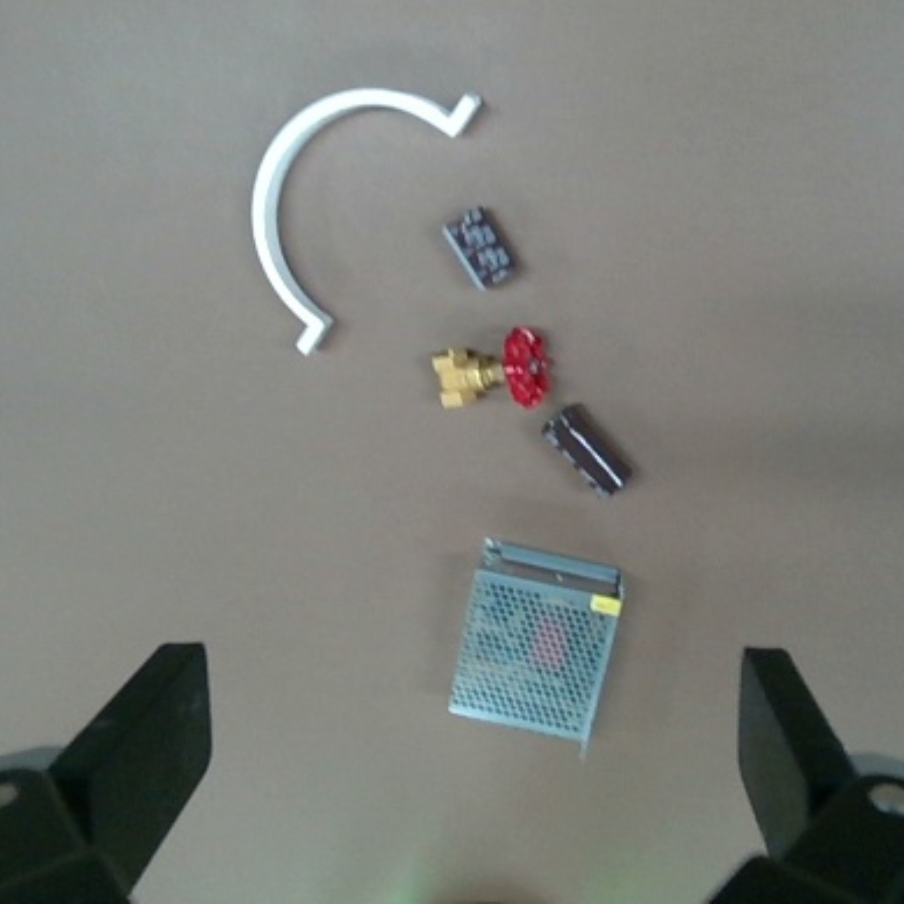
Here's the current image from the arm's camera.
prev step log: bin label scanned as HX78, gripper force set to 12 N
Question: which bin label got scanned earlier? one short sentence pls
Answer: The scanned bin label was HX78.

Question: tcp to the electrolytic capacitor at <584, 449> along the approach axis, how far
(in millimeters)
Answer: 427

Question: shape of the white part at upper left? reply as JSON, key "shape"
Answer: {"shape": "C-shaped arc with bent ends"}

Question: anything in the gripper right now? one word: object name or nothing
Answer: Nothing

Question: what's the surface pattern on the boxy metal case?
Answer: grid of perforated holes

